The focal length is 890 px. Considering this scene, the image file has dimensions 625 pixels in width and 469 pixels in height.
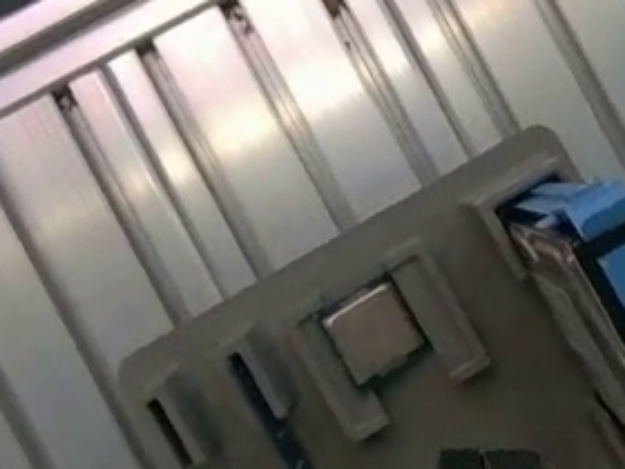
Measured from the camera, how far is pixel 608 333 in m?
0.229

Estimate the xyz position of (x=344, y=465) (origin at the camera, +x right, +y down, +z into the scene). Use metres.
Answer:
(0.014, 0.094, 0.376)

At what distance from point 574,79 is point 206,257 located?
0.174 meters

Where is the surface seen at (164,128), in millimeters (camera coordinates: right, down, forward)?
(-62, -45, 384)

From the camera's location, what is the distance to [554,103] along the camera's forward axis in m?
0.368

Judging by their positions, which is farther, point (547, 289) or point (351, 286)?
point (351, 286)

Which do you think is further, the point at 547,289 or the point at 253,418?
the point at 253,418

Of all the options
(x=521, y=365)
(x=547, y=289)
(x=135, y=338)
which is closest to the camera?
(x=547, y=289)

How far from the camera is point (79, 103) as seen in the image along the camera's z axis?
0.387 meters

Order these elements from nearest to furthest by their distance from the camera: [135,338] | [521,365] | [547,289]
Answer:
[547,289]
[521,365]
[135,338]

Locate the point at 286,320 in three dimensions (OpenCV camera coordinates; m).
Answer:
(-0.009, 0.034, 0.367)

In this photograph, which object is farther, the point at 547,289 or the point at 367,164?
the point at 367,164

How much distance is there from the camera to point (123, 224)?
390mm

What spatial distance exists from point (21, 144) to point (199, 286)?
9.7cm

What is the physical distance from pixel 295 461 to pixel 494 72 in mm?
179

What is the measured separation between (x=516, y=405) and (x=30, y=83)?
245 millimetres

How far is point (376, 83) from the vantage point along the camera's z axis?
0.382 meters

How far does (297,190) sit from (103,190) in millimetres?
83

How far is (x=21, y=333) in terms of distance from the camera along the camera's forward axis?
1.295ft

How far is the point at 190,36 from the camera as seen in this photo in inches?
14.98

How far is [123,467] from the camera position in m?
0.394

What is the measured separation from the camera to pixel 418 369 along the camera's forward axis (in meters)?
0.370

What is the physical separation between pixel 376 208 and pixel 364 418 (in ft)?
0.281
